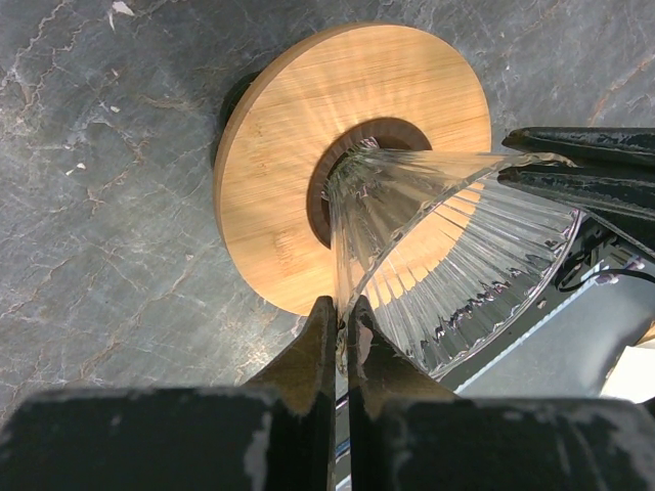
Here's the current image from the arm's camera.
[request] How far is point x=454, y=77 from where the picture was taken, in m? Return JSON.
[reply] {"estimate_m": 0.163}
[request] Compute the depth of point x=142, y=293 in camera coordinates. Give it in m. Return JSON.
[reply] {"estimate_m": 0.259}
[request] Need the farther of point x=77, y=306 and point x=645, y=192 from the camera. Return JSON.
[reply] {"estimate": "point x=77, y=306"}
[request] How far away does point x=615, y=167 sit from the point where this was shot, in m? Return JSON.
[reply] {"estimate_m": 0.102}
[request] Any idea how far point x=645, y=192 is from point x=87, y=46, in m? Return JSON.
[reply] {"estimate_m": 0.209}
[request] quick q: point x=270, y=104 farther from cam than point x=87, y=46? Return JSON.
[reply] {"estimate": false}
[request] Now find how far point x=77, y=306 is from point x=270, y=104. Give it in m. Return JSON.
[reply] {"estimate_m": 0.177}
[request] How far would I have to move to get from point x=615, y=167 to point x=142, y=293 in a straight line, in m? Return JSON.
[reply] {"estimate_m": 0.240}
